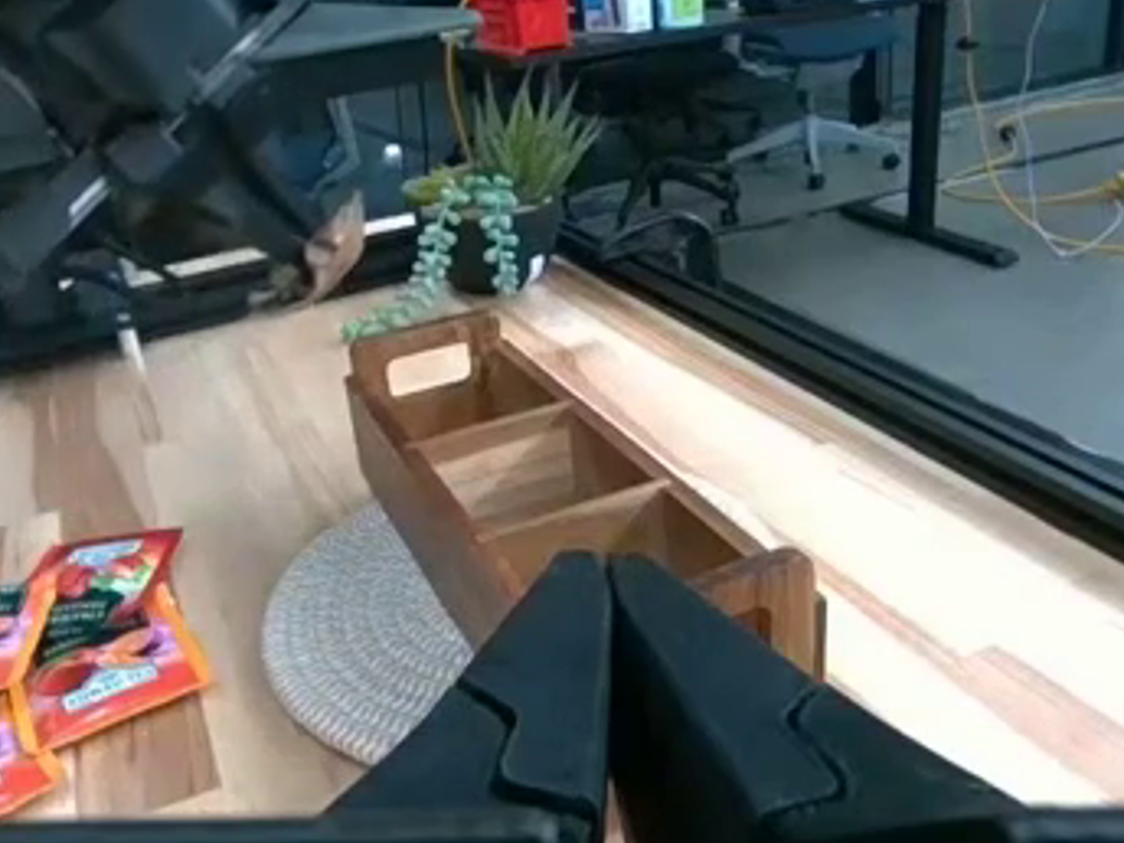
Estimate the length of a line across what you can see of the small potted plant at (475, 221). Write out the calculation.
Actual size ~ 10.7 cm
Edge pixels: (406, 192), (551, 253)
Size in the image = sqrt((551 - 406)**2 + (253 - 192)**2) = 157 px
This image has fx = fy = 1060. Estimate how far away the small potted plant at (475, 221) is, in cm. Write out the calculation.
Distance = focal length * actual size / size in the image = 1060 * 10.7 / 157 = 72.2 cm
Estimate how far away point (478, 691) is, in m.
0.073
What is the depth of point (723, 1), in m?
2.649
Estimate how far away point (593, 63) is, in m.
2.701
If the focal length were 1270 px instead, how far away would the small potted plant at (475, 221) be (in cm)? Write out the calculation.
Distance = focal length * actual size / size in the image = 1270 * 10.7 / 157 = 86.6 cm
